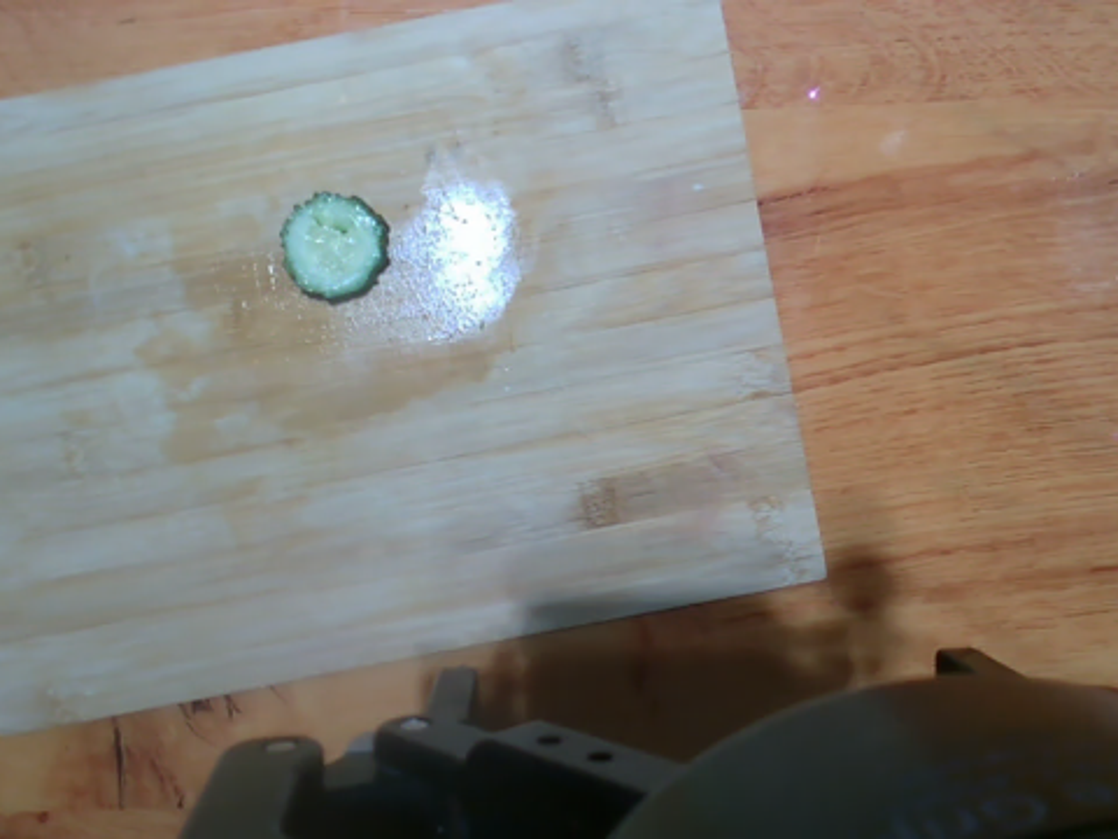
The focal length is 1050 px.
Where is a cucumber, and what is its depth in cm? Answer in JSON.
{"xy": [334, 234], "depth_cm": 39.4}
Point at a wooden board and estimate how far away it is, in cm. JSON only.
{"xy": [294, 485], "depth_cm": 41.1}
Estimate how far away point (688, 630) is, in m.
0.425
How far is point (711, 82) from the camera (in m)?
0.407
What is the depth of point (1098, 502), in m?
0.424
